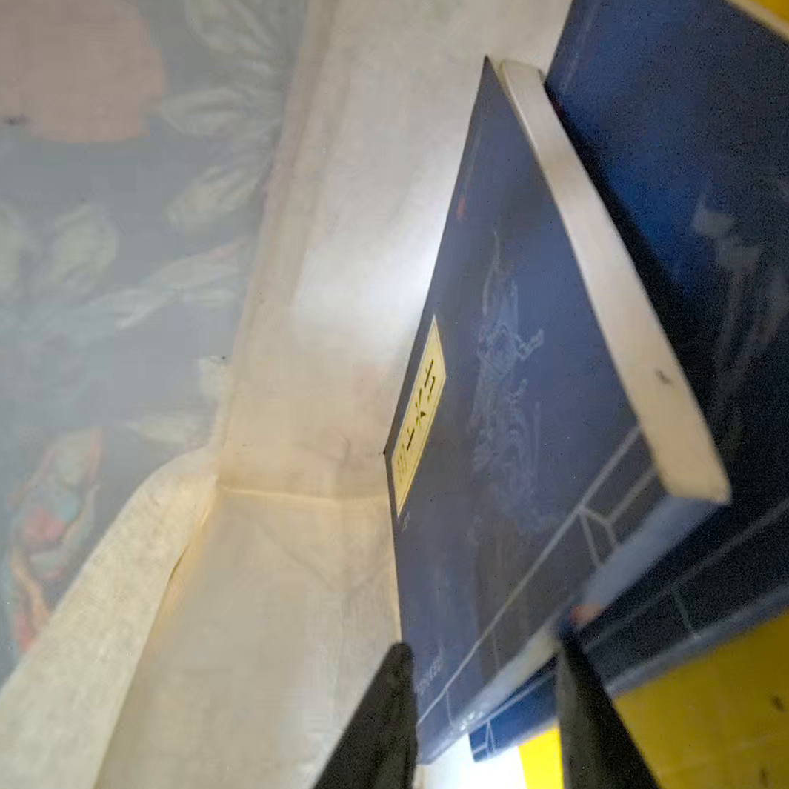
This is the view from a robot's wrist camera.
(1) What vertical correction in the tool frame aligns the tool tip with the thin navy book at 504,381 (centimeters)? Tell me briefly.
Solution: A correction of 4.0 cm up.
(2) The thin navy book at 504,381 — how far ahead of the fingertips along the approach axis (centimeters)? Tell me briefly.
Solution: Roughly 3.5 cm.
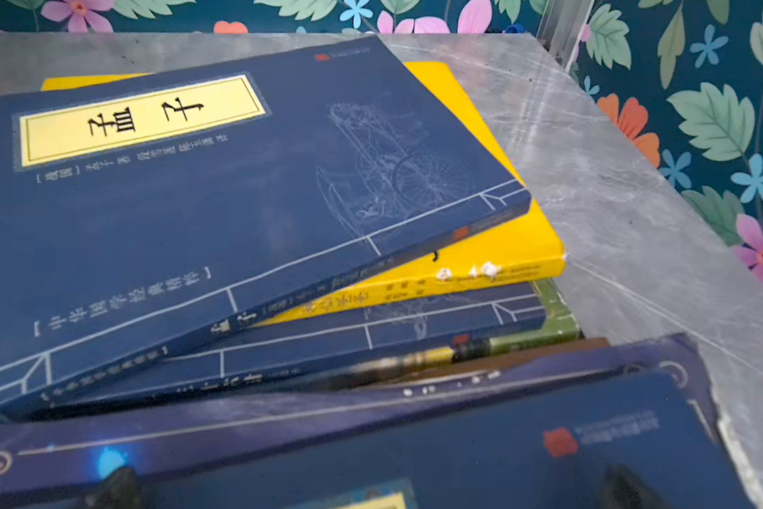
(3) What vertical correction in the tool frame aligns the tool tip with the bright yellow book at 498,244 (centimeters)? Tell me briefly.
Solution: A correction of 0.8 cm up.
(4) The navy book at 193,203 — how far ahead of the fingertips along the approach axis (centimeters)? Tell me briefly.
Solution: Roughly 8.9 cm.
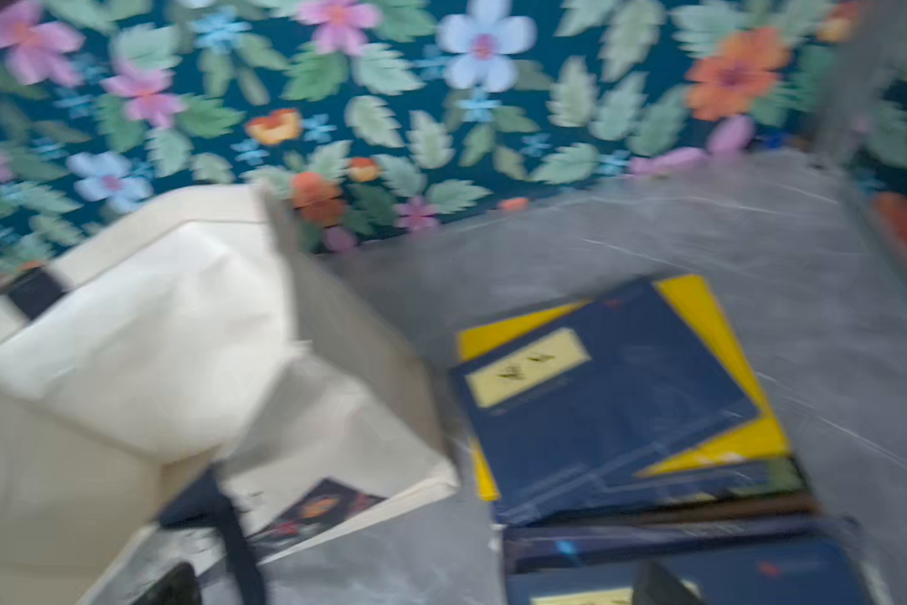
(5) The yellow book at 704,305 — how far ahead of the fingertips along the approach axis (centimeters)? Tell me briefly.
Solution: Roughly 25.7 cm.
